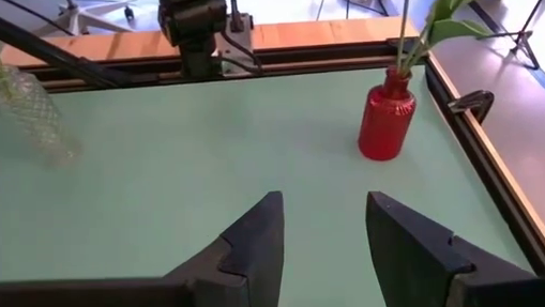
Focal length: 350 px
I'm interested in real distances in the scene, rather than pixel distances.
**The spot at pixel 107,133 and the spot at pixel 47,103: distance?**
roughly 86 mm

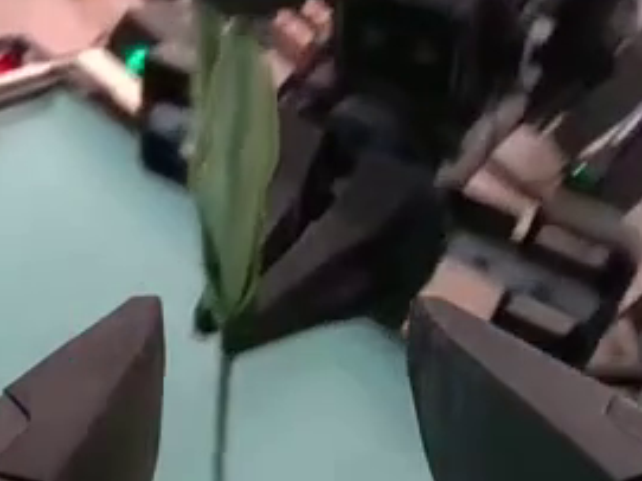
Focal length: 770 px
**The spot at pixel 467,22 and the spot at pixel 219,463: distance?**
roughly 400 mm

